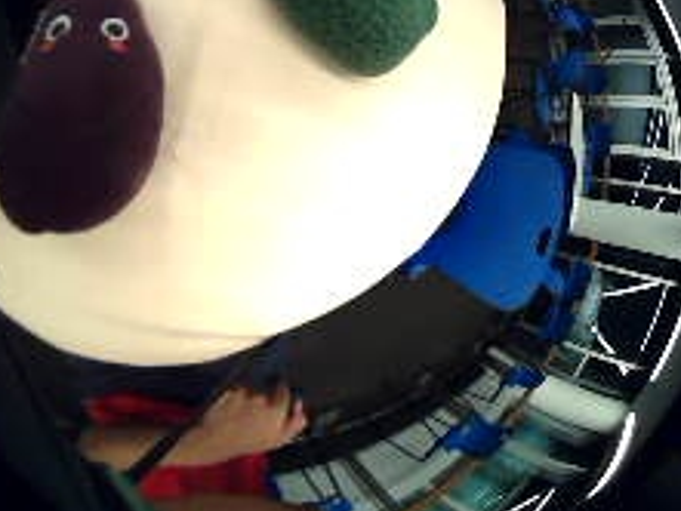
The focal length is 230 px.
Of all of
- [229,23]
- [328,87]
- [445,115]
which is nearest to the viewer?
[229,23]

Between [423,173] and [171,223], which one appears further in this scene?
[423,173]

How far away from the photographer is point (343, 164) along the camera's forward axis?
0.195 meters

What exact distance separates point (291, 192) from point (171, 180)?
93 millimetres

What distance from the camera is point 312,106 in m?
0.160

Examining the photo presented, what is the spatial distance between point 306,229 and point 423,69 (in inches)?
8.68

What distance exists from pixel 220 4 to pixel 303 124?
0.386ft

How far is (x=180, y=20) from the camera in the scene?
79mm

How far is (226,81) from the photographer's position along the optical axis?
11.9 cm

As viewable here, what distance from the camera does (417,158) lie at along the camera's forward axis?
0.241m

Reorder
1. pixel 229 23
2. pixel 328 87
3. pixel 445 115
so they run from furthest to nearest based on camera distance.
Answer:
pixel 445 115, pixel 328 87, pixel 229 23

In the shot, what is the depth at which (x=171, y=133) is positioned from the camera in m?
0.116

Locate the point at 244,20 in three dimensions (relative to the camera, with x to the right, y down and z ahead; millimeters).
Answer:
(-66, -168, 102)

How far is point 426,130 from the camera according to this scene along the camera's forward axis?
23.4 centimetres

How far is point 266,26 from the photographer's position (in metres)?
0.112

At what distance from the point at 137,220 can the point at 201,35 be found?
143 millimetres

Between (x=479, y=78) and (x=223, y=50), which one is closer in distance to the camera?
(x=223, y=50)

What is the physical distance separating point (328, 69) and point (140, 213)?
0.189 metres

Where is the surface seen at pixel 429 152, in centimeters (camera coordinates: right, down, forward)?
(10.9, -11.6, 24.9)

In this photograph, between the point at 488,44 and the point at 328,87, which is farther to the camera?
the point at 488,44

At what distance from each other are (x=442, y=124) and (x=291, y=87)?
196 mm

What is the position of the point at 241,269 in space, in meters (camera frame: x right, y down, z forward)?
(-0.081, 0.014, 0.184)

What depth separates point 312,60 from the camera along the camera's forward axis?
0.466 ft
